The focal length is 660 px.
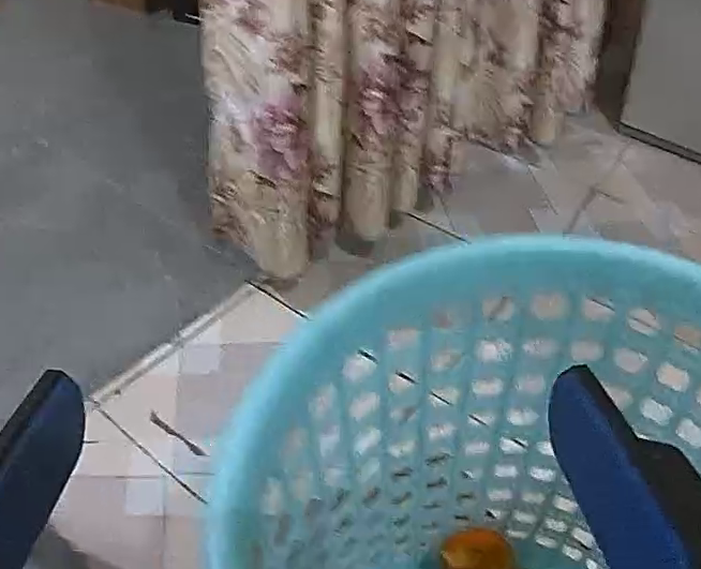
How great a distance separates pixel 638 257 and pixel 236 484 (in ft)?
0.613

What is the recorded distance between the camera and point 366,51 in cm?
79.4

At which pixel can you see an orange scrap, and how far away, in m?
[475,556], 0.365 m

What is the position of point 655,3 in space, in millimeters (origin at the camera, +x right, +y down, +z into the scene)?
(629, -547, 1154)

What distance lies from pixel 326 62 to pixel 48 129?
0.843m

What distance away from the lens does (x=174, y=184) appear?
1182 mm

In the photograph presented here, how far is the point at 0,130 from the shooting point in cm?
132.2

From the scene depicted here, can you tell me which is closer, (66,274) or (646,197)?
(66,274)

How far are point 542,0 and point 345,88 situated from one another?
1.439 ft

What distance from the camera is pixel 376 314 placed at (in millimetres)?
255

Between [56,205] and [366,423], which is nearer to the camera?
[366,423]

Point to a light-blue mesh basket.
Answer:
[528,261]

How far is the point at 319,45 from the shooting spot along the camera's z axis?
763 millimetres

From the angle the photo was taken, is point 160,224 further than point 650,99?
No

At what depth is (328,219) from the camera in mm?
933

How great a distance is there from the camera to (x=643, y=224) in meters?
1.127

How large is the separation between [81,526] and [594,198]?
101.1 centimetres

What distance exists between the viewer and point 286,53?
0.702m

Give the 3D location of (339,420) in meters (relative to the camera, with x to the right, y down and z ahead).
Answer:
(-0.004, 0.054, 0.260)
